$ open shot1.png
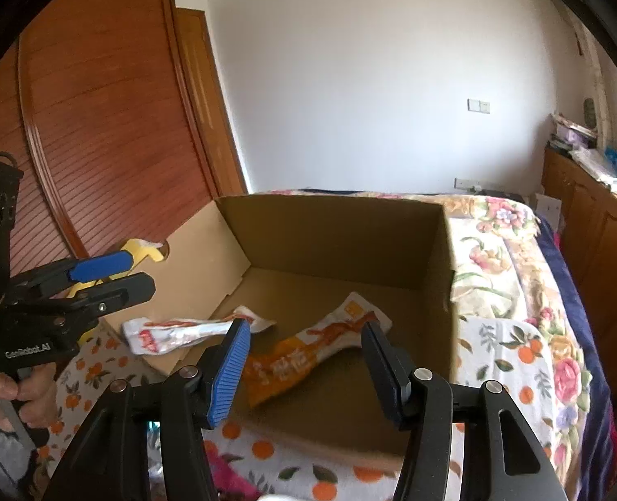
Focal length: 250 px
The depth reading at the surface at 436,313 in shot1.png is 7.1 in.
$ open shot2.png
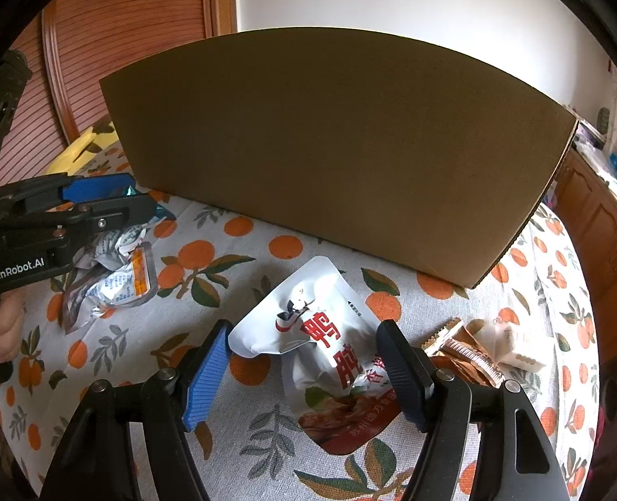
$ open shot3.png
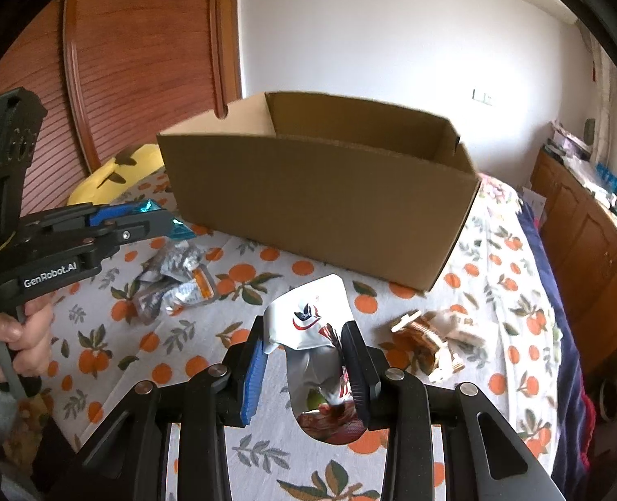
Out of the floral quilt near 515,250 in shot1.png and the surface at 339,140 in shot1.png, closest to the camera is the floral quilt near 515,250 in shot1.png.
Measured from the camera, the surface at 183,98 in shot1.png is 33.5 in away.
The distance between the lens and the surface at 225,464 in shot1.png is 6.3 in.
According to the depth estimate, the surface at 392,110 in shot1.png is 58.5 in from the camera.
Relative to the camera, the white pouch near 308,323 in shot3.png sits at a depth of 4.1 in.
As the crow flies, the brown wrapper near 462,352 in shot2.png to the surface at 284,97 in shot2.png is 5.8 in.
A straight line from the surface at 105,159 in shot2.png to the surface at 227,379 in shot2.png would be 14.7 in long.
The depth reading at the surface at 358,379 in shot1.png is 8.8 in.
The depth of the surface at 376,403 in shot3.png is 2.6 in.
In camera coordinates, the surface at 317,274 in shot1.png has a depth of 13.9 in.
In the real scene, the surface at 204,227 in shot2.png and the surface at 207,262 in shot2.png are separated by 1.3 in, point to point.
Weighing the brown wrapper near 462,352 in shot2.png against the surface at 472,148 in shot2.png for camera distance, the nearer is the surface at 472,148 in shot2.png.
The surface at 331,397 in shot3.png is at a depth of 3.5 in.
